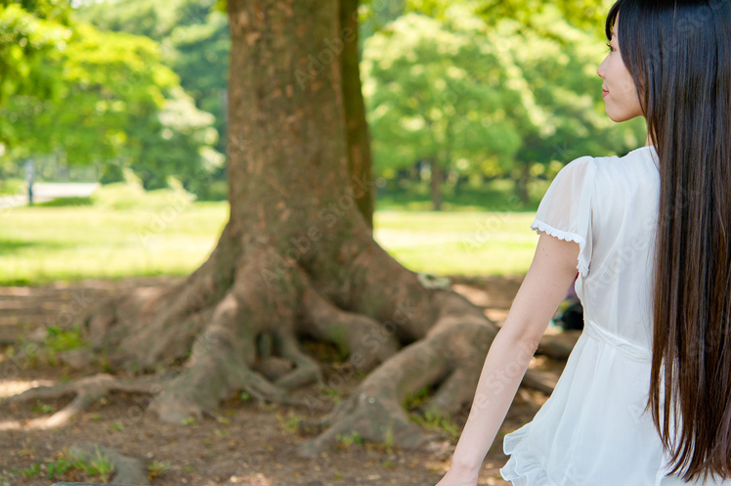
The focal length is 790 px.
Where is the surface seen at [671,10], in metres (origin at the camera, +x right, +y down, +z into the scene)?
(0.68, -0.52, 1.70)

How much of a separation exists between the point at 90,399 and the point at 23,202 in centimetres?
4058

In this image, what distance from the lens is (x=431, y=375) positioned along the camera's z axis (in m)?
5.40

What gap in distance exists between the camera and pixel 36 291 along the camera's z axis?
11015 mm

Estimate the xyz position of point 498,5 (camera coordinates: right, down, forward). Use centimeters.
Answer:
(214, -382, 1245)

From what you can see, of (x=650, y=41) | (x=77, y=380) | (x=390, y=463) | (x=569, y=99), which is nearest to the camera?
(x=650, y=41)

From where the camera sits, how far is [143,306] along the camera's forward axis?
7.05m

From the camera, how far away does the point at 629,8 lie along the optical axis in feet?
5.73

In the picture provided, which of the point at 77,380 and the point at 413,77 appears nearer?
the point at 77,380

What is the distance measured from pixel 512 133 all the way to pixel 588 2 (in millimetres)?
24089

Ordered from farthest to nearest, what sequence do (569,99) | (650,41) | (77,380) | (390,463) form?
(569,99), (77,380), (390,463), (650,41)

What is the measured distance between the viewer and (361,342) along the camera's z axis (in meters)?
6.15

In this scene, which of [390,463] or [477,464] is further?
[390,463]

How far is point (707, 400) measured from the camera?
177cm

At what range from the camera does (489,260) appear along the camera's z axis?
1535 centimetres

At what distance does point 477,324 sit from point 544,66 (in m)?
37.9

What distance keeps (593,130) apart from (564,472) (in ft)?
142

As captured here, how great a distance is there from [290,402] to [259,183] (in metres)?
1.84

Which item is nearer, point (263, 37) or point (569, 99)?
point (263, 37)

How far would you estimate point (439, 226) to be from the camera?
1048 inches

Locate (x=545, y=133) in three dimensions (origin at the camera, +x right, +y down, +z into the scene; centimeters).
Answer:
(947, -575, 4069)

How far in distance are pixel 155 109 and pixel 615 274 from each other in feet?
135

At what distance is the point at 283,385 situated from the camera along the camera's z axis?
5.76m
